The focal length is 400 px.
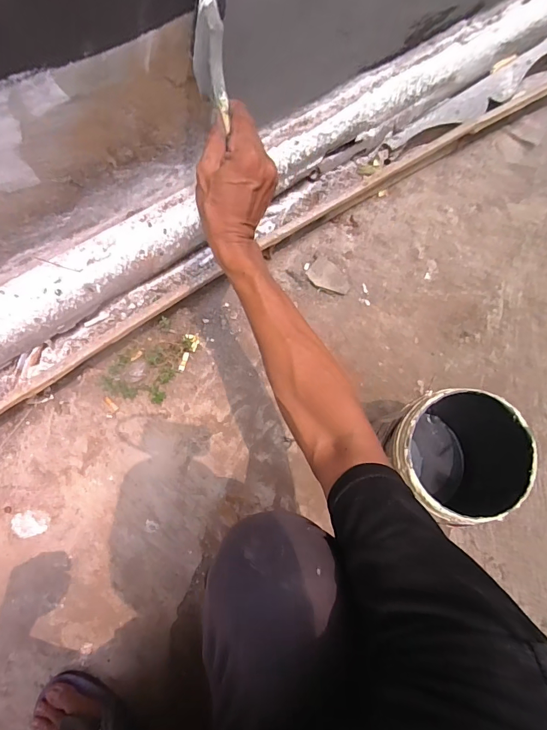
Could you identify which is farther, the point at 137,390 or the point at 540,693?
the point at 137,390

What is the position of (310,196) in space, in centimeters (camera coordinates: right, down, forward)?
(6.0, -27.2, 73.7)

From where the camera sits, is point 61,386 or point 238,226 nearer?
point 238,226

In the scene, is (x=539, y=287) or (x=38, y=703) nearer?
(x=38, y=703)

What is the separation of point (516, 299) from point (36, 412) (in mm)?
817

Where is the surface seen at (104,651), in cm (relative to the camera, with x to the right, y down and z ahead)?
(-24.1, 40.7, 50.6)

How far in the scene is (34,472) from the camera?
56.3 cm

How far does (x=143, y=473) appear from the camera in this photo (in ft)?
1.922

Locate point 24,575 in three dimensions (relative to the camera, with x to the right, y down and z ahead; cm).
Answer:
(-35.5, 30.0, 52.1)

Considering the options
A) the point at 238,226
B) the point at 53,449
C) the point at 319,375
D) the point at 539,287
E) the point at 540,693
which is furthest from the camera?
the point at 539,287

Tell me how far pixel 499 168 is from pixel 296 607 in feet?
2.733

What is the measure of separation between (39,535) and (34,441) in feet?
0.451

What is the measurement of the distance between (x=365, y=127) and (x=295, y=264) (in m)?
0.239

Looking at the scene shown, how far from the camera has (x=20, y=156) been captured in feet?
1.537

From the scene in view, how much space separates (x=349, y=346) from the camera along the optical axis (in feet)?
2.257

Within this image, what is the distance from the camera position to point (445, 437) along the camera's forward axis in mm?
620

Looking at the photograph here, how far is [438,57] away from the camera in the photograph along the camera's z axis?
0.772 meters

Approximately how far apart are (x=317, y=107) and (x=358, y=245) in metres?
0.217

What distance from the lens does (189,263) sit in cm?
68.0

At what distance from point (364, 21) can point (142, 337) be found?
1.820 feet

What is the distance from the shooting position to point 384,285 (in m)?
0.728

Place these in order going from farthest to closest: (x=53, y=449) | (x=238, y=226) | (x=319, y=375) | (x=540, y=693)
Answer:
(x=53, y=449), (x=238, y=226), (x=319, y=375), (x=540, y=693)

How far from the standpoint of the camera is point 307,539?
29.4 cm
